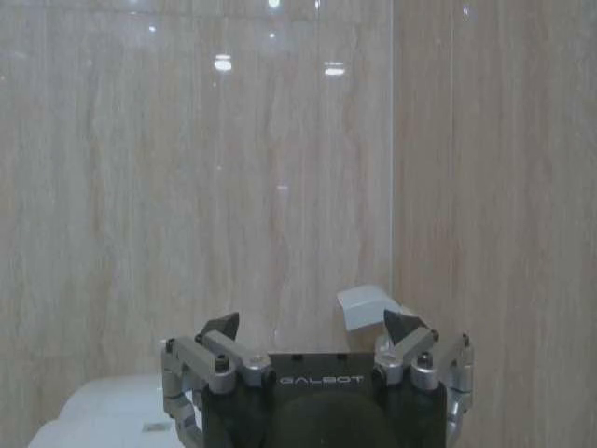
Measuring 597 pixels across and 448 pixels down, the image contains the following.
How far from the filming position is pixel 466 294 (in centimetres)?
46.6

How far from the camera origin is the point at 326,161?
0.726 meters

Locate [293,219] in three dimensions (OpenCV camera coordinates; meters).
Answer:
(-0.018, -0.013, 0.722)

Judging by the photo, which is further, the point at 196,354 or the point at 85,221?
the point at 85,221

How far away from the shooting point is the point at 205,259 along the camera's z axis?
0.707 m

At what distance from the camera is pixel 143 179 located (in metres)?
0.692

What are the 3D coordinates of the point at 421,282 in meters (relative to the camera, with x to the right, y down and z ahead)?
(0.241, 0.083, 0.605)

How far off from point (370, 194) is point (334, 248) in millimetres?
133

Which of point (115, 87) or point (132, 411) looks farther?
point (115, 87)

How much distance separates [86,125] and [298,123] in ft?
1.575

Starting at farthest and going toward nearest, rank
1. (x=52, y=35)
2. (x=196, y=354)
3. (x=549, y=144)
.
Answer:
(x=52, y=35)
(x=549, y=144)
(x=196, y=354)

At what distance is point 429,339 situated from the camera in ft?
0.532

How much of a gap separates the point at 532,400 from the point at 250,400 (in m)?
0.376

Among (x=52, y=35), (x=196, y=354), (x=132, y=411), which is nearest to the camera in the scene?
(x=196, y=354)

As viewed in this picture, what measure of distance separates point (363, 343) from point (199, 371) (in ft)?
2.144

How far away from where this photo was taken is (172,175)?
696mm

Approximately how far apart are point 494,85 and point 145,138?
682mm

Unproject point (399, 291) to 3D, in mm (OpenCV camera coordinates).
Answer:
(231, 113, 705)

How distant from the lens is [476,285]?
17.60 inches

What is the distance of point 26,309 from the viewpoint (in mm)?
678

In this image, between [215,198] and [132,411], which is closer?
[132,411]

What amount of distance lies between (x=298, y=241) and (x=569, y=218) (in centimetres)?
50.2

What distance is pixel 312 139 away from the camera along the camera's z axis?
0.722 metres
